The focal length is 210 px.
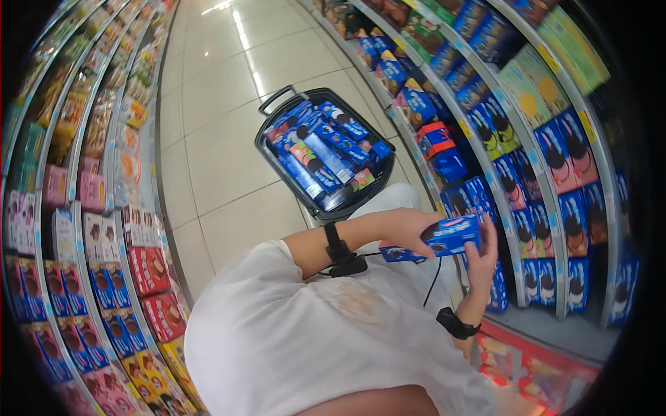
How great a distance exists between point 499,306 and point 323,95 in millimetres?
1263

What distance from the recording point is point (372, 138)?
0.763 meters

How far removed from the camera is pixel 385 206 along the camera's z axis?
59.8 centimetres

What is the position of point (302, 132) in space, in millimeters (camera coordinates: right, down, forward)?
(-68, -258, 745)

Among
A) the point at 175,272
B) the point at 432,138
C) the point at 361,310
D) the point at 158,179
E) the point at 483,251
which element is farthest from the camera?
the point at 158,179

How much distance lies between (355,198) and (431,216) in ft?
1.310

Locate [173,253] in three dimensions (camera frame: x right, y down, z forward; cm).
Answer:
(-97.5, 33.0, 113.9)

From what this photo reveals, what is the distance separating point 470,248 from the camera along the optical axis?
0.310 m

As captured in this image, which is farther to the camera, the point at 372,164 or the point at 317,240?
the point at 372,164

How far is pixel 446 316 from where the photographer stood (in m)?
0.329

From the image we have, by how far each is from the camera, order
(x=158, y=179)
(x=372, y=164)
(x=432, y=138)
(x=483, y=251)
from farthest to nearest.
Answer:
1. (x=158, y=179)
2. (x=432, y=138)
3. (x=372, y=164)
4. (x=483, y=251)

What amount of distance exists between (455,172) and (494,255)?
0.684 metres

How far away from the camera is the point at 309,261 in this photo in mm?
372

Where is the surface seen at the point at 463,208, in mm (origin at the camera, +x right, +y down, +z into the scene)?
(634, 21, 796)

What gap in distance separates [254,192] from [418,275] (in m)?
1.020

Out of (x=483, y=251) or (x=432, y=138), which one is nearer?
(x=483, y=251)

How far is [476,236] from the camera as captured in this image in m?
0.296

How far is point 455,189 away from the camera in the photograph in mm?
841

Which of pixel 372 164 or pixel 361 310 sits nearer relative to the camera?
pixel 361 310

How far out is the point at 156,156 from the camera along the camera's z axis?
1.237 m

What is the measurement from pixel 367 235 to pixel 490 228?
0.764 ft

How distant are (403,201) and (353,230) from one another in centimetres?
30.4

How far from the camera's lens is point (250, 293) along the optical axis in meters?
0.194
